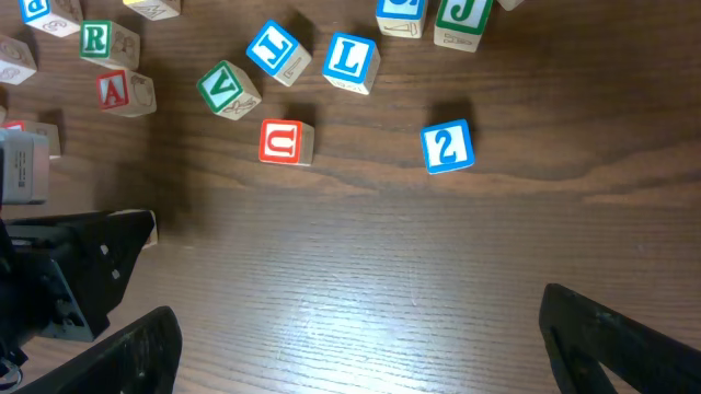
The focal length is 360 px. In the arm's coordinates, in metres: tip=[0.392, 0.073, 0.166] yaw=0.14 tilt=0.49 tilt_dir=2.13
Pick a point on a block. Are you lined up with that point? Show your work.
Block: pixel (122, 92)
Spot straight below the gripper: (397, 246)
Offset right in the image ≈ -0.212 m
Offset up in the image ≈ 0.119 m
Image right, in the arm's axes = (cos(yaw), sin(yaw)) = (cos(0.14), sin(0.14)) = (0.990, 0.140)
Image up, in the arm's axes = (-sin(yaw), cos(yaw)) = (-0.140, 0.990)
Move = offset right * image right + offset up * image up = -0.212 * (0.990, 0.140) + 0.119 * (-0.140, 0.990) = (-0.227, 0.088) m
Goal = tip + move = (0.392, 0.073) + (-0.227, 0.088) = (0.165, 0.161) m
Length of the move = sqrt((-0.227)^2 + 0.088^2) = 0.243 m
Lined up (within 0.02 m)? 0.243 >= 0.02, so no
